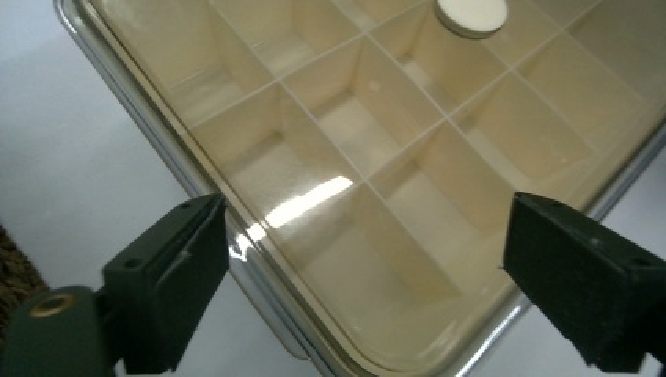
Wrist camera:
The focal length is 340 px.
Checking: how far is point (51, 189) from my camera right now? A rough figure will do.
around 17 cm
How far does point (79, 252) lie from the point of view of this shot? A rough figure will do.
around 16 cm
Using depth, how far is point (195, 184) from point (382, 153)? A rough figure will do.
around 13 cm
what is distance of point (195, 184) to the camera
A rough figure will do.
around 11 cm
depth of point (225, 151) relative to point (636, 247), how much more
A rough figure will do.
around 12 cm
In this picture, how far from the camera is point (410, 25)? A rough figure will do.
around 21 cm
Depth to point (382, 153), please. A rough figure will do.
around 21 cm
